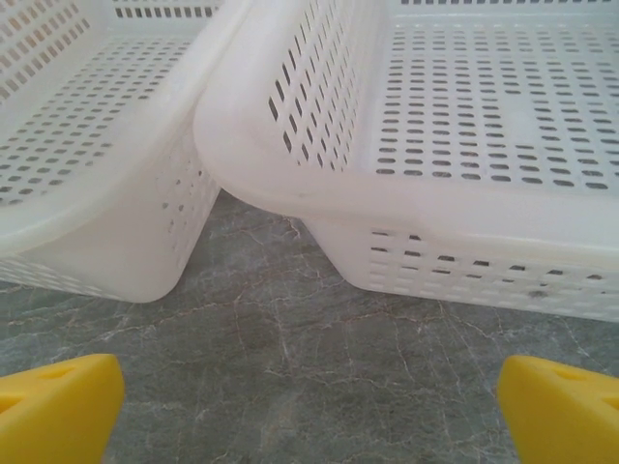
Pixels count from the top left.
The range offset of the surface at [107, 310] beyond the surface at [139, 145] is 9.1 centimeters.
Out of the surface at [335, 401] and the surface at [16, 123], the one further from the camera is the surface at [16, 123].
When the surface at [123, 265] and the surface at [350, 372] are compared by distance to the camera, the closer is the surface at [123, 265].
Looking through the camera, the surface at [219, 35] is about 13.1 centimeters away.
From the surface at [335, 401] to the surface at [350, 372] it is 1.3 centimeters.
